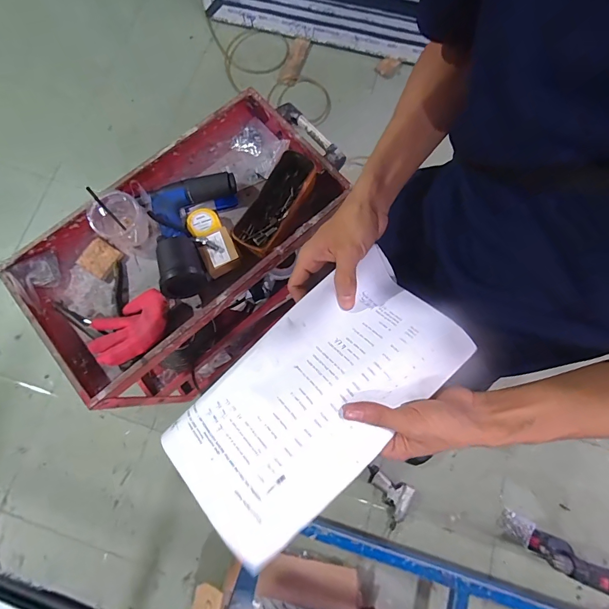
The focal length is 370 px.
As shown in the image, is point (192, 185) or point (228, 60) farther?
point (228, 60)

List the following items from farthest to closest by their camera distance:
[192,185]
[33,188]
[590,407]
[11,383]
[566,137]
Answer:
[33,188] > [11,383] > [192,185] > [590,407] > [566,137]

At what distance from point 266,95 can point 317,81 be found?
0.233 metres

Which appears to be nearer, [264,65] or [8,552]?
[8,552]

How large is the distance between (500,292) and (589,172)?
5.99 inches

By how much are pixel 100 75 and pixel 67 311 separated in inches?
53.80

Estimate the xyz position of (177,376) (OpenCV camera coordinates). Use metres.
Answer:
(-0.338, 0.189, 0.978)

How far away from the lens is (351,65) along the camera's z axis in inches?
60.66

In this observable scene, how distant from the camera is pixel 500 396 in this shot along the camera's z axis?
0.373 metres

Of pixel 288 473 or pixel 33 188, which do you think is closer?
pixel 288 473

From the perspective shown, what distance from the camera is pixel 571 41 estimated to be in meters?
0.202

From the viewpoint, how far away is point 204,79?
169.4cm

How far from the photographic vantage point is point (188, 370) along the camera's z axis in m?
0.969

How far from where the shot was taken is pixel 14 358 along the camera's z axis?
131.8 centimetres

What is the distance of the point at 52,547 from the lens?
121.2 centimetres

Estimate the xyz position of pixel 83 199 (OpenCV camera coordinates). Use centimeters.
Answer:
(-94.9, -44.9, 153.1)

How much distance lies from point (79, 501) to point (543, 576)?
1505 millimetres

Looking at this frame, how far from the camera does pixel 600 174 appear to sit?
0.229m

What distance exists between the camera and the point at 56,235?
0.748 meters

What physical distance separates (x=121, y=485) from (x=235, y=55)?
5.865ft

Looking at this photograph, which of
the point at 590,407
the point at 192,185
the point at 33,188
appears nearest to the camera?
the point at 590,407

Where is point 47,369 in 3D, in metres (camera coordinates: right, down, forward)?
(-0.932, 0.235, 1.320)

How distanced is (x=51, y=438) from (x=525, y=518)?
159.8 cm
